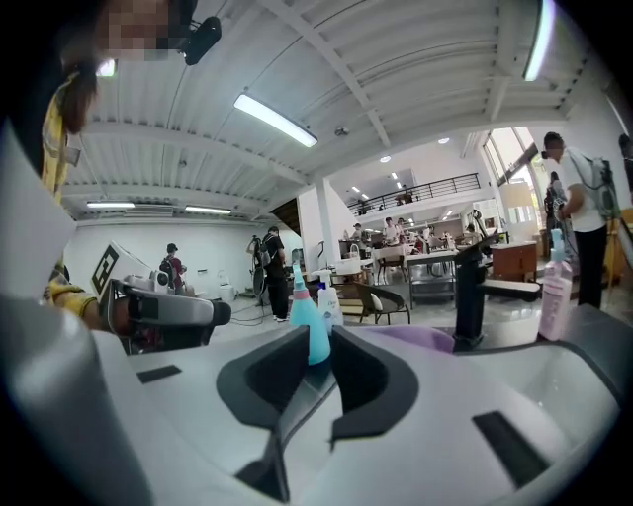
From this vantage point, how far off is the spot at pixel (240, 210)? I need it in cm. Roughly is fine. 435 centimeters
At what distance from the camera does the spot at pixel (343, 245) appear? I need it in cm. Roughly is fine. 343 centimeters
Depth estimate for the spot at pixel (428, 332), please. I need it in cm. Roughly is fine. 24 centimeters
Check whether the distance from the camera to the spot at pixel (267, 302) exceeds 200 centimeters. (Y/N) Y
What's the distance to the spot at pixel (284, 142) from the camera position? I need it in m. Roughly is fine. 2.13 meters
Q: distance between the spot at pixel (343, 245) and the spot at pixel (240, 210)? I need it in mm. 3387 millimeters
